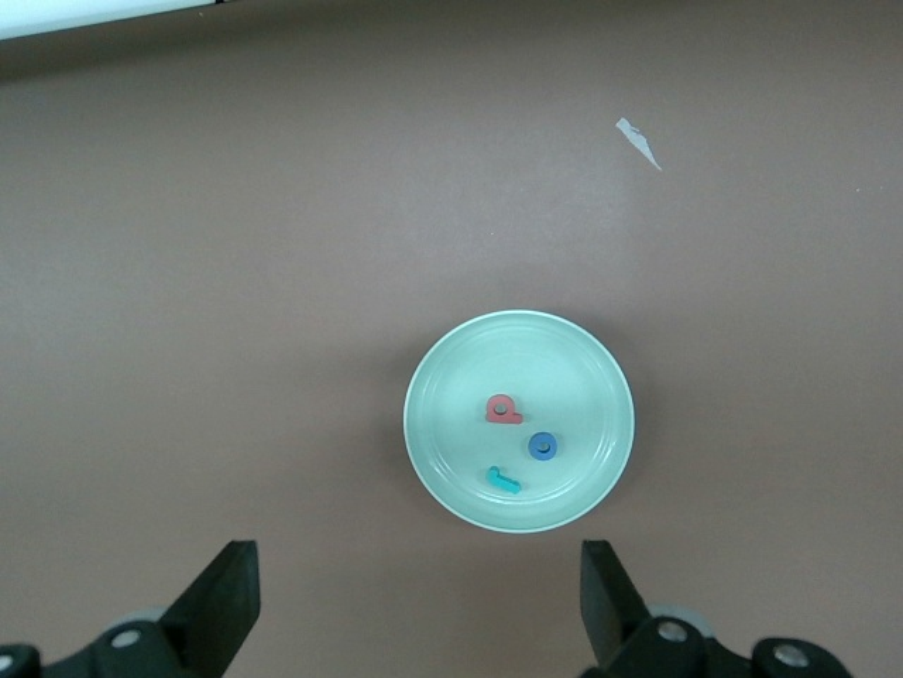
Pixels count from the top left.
What vertical jog, in the gripper's frame, puts the fingertips in line with the green plate @ 466,370 in inches? -> 0.4 inches up.
Where is the green plate @ 466,370 left-right relative to the gripper fingers, and how far in inches? -> 0.7 inches to the right.
